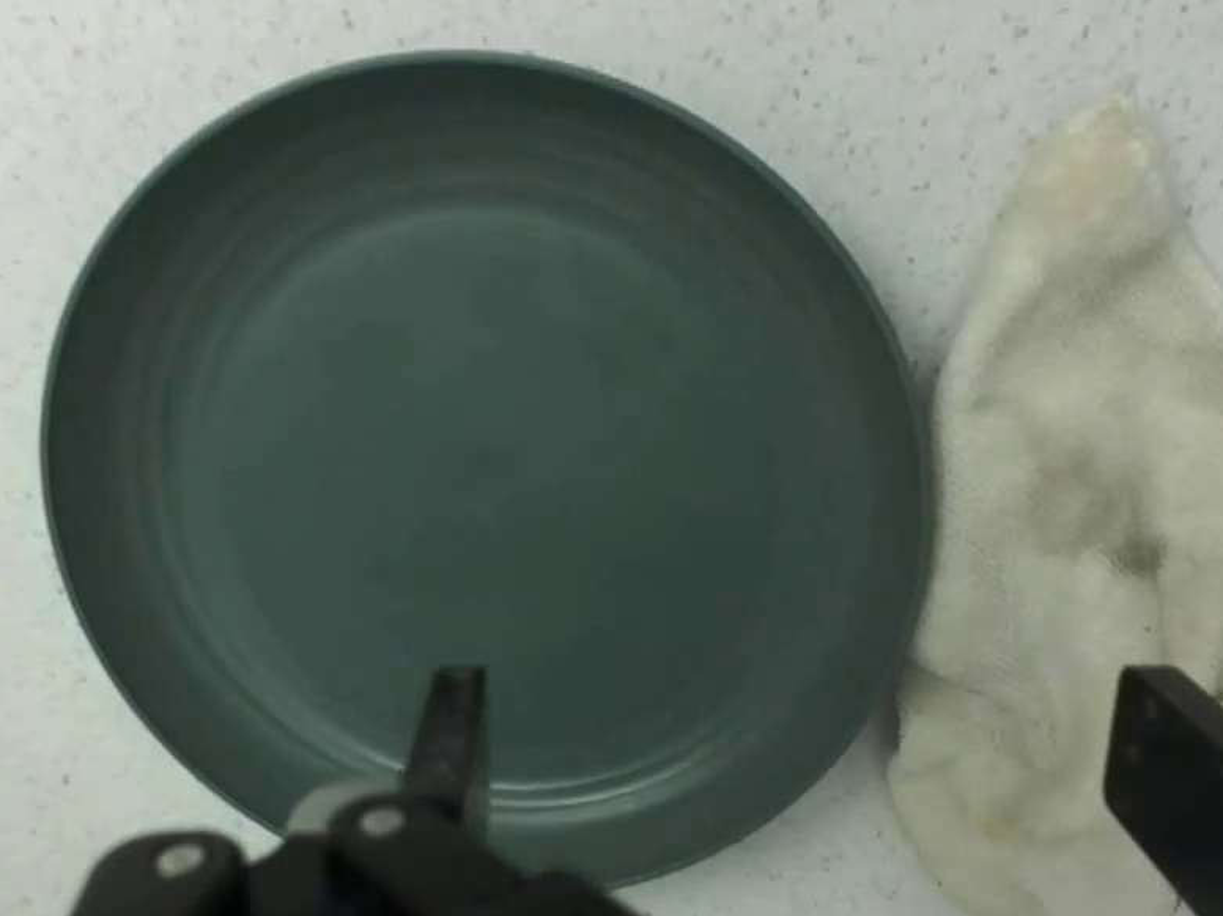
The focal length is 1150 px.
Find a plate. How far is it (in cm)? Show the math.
Position in the image: (484, 402)
Endpoints: (49, 385), (929, 530)
Span in the image = sqrt((929 - 49)^2 + (530 - 385)^2) = 892 px
Real span: about 25.6 cm
Distance from the camera = focal length * real span / span in the image = 1150 * 25.6 / 892 = 33.0 cm
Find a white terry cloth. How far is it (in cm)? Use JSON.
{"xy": [1163, 480], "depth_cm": 31.8}
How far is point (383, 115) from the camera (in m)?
0.31
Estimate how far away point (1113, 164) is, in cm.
28.4
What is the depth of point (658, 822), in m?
0.37
